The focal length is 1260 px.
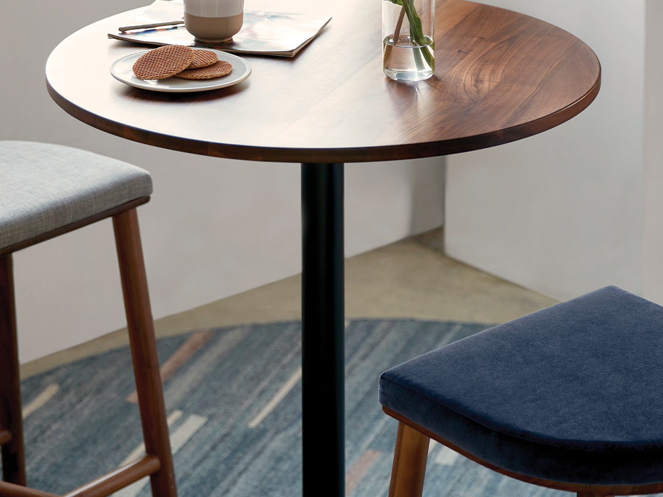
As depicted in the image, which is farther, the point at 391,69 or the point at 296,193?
the point at 296,193

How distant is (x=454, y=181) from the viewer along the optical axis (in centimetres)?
334

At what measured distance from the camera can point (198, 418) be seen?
8.55 ft

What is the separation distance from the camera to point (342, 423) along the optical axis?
5.95 feet

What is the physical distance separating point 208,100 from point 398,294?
1632 millimetres

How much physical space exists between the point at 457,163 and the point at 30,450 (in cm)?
139

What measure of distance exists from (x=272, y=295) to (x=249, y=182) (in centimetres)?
29

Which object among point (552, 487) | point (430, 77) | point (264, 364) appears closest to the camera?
point (552, 487)

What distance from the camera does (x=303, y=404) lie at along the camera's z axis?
5.84 ft

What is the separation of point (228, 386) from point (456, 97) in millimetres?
1304

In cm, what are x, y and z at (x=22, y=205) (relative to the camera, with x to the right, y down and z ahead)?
(-45, -6, 181)

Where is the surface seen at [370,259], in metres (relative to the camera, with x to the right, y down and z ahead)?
(0.11, 0.03, 3.36)

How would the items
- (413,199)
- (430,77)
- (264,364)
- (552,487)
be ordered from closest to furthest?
(552,487)
(430,77)
(264,364)
(413,199)

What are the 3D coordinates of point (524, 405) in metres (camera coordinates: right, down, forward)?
(0.21, 0.17, 1.36)

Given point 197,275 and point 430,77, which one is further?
point 197,275

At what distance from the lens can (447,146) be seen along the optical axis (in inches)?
56.2

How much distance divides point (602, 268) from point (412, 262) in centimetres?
53

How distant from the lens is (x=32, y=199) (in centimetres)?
183

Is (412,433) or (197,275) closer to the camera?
(412,433)

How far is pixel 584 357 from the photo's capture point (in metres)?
1.46

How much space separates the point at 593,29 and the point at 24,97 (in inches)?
51.0

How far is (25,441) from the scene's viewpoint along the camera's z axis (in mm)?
2528

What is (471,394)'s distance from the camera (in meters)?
1.38
